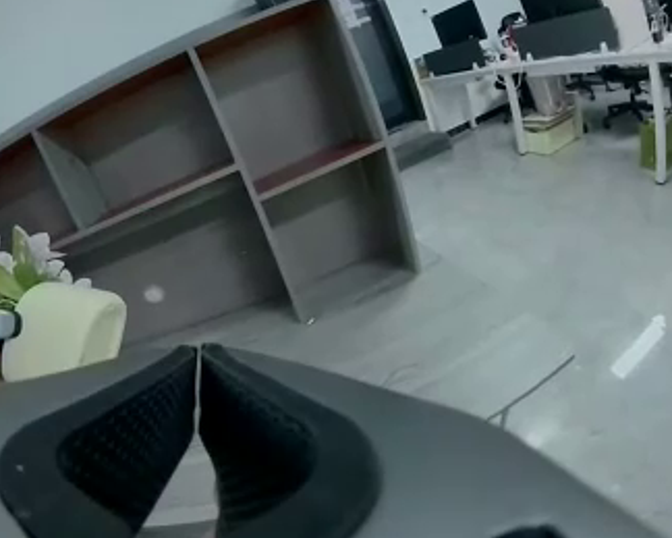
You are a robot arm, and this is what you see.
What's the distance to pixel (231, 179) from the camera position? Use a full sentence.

Relative to the camera, pixel (231, 179) sits at a depth of 60 cm.

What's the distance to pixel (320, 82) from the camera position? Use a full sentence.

Relative to the camera, pixel (320, 82) sits at a depth of 59 cm.

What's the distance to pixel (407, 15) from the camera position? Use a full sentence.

Relative to the camera, pixel (407, 15) sits at a depth of 292 cm.

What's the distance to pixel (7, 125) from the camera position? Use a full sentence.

Relative to the camera, pixel (7, 125) sits at a depth of 37 cm.

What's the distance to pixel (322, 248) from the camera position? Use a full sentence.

Relative to the camera, pixel (322, 248) sits at a depth of 75 cm.

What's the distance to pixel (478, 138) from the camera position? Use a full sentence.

Relative to the camera, pixel (478, 138) sits at a depth of 338 cm.

